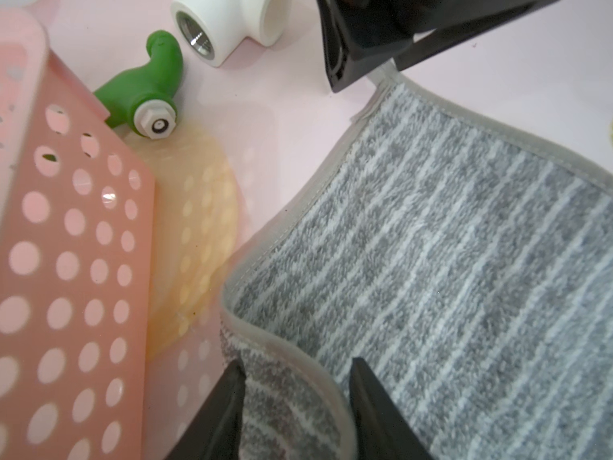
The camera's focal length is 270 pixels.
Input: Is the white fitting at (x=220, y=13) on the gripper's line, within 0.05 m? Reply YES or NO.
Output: NO.
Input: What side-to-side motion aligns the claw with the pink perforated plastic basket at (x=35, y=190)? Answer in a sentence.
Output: The lateral shift required before the jaws line up with the pink perforated plastic basket is 0.08 m to the left.
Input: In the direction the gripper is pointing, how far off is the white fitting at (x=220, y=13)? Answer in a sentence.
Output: The forward offset of the white fitting at (x=220, y=13) from the gripper's fingertips along the approach axis is 0.12 m.
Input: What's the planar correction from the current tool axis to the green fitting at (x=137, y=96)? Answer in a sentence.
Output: To face the green fitting at (x=137, y=96) head-on, the hand should translate 0.09 m to the left and 0.08 m up.
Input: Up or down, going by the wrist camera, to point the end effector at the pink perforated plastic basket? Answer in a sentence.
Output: In the camera picture, the jaws need to travel toward the pink perforated plastic basket by going up.
